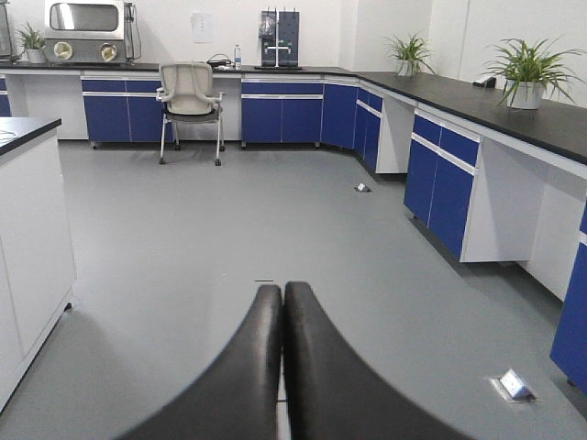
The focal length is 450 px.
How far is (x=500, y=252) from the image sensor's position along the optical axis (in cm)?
220.3

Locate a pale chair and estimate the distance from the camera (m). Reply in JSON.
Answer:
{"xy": [190, 92], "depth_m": 3.811}

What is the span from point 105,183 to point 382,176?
7.106 ft

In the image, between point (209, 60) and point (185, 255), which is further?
point (209, 60)

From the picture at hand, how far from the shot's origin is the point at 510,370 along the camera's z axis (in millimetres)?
1526

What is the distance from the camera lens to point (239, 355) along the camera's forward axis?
0.08m

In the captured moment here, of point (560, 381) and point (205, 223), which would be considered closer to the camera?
point (560, 381)

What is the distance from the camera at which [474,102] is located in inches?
96.08

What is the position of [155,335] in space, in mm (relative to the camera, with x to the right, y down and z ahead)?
(-482, 512, 1701)

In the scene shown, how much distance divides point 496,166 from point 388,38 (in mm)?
2637

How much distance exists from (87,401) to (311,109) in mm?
3509

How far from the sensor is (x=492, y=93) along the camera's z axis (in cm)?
278.3

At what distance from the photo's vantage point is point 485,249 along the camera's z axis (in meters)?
2.19

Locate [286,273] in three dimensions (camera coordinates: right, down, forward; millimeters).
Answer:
(11, 356, 2168)

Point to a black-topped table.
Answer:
(550, 128)

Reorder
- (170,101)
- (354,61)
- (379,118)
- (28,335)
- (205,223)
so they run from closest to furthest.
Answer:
1. (28,335)
2. (205,223)
3. (379,118)
4. (170,101)
5. (354,61)

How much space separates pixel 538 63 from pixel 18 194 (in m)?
2.28

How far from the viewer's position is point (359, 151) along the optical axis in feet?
13.43

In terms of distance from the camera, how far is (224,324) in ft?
5.84
